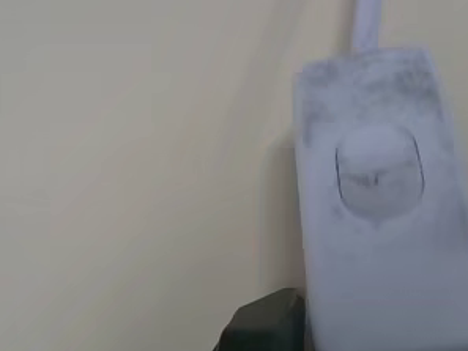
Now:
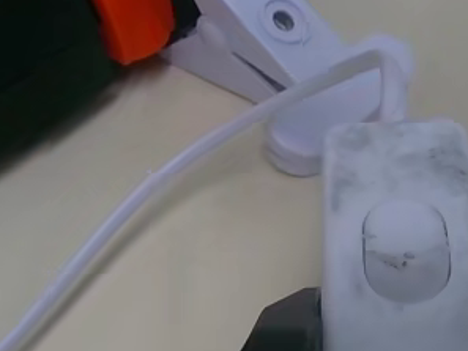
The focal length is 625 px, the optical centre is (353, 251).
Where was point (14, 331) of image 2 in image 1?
out of view
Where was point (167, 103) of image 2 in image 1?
out of view
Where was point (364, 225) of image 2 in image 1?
moved
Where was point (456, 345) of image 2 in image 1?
moved
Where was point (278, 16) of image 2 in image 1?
out of view
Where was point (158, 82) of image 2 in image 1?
out of view
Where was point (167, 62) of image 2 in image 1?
out of view
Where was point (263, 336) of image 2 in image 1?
on the gripper
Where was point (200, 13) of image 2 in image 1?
out of view
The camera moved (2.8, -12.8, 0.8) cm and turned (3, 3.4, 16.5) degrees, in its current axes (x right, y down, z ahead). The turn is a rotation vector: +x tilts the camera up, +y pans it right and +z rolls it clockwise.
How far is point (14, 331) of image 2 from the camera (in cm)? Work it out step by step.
Match in image 1: out of view, so can't triangulate
Depth by eye ≈ 18.5 cm
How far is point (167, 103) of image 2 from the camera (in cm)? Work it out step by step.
Match in image 1: out of view, so can't triangulate
Depth by eye ≈ 24.7 cm
